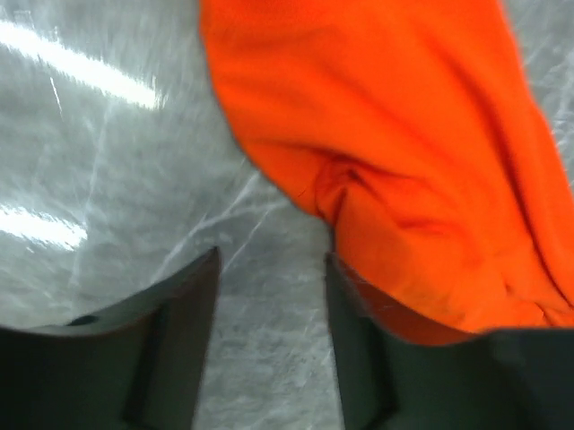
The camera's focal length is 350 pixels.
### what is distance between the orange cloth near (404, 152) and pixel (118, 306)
7.1 inches.

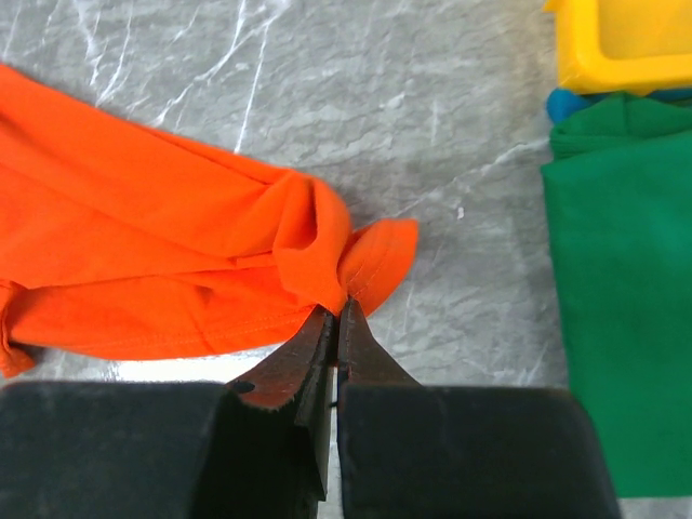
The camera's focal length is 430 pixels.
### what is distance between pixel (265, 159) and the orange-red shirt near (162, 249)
3.5 inches.

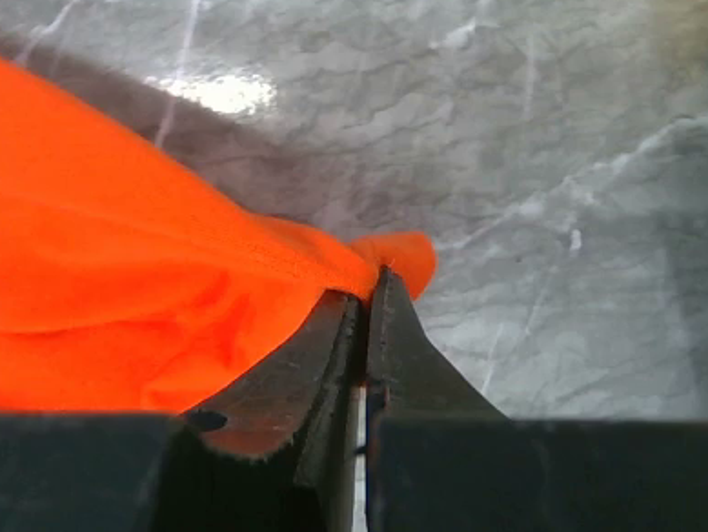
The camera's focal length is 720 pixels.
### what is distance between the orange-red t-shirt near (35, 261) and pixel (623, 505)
11.0 inches.

